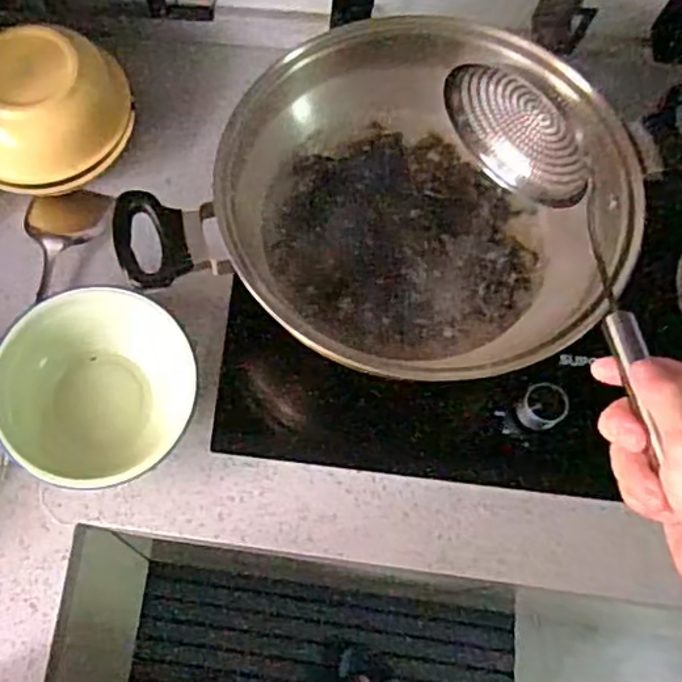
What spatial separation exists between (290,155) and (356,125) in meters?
0.089

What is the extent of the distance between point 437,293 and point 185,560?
2.730ft

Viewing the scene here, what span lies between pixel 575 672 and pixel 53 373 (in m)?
1.103

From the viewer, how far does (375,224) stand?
0.724 metres

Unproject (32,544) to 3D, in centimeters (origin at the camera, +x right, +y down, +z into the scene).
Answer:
(-29.0, 19.1, 64.3)

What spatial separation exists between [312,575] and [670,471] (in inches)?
41.54

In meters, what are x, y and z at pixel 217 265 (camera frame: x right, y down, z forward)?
(-0.109, -0.065, 0.626)

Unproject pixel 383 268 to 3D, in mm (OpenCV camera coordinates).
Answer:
(34, -68, 709)

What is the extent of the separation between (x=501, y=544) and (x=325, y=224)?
1.112 feet

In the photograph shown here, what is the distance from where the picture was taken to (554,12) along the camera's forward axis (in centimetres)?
84.5

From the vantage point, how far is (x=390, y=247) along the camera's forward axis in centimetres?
71.9

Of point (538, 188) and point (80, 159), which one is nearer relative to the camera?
point (538, 188)

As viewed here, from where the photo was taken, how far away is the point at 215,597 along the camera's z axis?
4.310ft

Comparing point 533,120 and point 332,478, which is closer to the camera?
point 533,120

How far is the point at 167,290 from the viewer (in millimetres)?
698

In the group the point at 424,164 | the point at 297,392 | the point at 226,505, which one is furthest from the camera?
the point at 297,392

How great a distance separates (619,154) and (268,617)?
1006mm

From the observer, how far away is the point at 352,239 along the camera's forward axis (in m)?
0.714

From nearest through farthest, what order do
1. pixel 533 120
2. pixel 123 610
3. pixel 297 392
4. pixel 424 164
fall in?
pixel 533 120, pixel 424 164, pixel 297 392, pixel 123 610

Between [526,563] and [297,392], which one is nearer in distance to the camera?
[526,563]

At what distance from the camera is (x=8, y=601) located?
0.623 m

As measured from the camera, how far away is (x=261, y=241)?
2.245 ft

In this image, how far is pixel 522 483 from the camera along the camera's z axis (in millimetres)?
738
